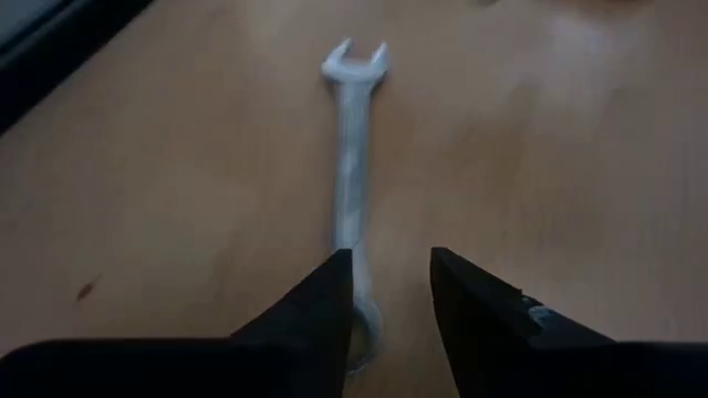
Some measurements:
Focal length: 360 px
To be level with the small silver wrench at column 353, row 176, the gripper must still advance 3.4 cm.
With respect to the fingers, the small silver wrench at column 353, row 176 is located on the left.
